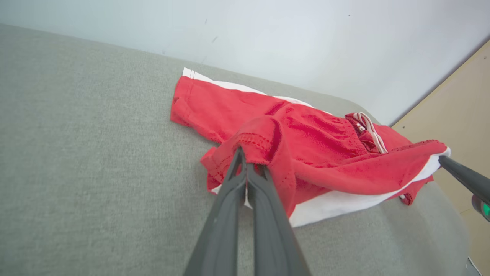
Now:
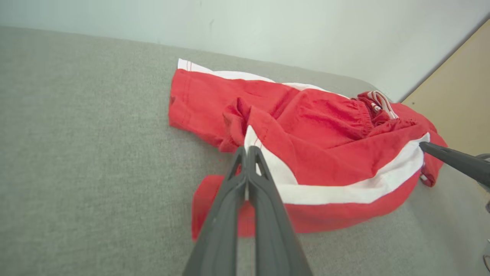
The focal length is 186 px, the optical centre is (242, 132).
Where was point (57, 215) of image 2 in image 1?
[57, 199]
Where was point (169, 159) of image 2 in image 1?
[162, 159]
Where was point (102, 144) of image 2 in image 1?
[104, 141]
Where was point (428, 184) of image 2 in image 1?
[406, 202]
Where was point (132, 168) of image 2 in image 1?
[128, 164]
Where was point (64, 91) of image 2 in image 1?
[73, 92]
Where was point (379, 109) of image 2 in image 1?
[364, 129]
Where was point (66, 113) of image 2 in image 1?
[74, 111]
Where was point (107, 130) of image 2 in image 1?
[109, 129]
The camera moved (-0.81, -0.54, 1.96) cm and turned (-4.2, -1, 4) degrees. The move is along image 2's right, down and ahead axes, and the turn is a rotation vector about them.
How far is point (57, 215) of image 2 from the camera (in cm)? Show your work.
Same point in image 1: (57, 199)
Lens distortion: too large to triangulate
Depth ≈ 10.9 cm
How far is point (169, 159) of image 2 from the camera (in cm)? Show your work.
Same point in image 1: (162, 159)
Lens distortion: small
With the camera's turn undone = (162, 159) rotated by (4.2, 1, -4) degrees = (168, 150)
Parallax in y = 150 - 159 = -9 px, too small to triangulate
Depth ≈ 15.6 cm
